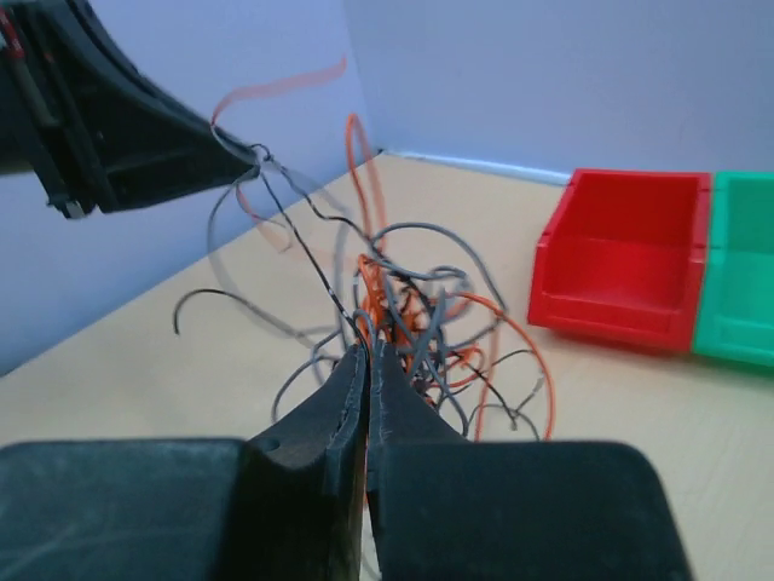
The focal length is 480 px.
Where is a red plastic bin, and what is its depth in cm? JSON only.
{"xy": [622, 247], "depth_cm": 46.4}
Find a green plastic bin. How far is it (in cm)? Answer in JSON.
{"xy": [734, 327], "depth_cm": 32.3}
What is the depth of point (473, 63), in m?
0.65
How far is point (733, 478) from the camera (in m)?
0.28
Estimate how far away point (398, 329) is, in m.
0.16
